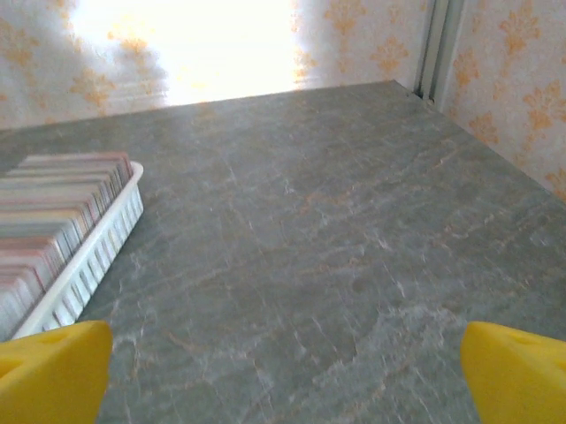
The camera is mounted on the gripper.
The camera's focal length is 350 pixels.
the white tray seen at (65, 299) approach-axis distance ahead of gripper (cm) ... 9.0
TCP lateral offset to the white tray (cm; count left as positive) ... 13.1
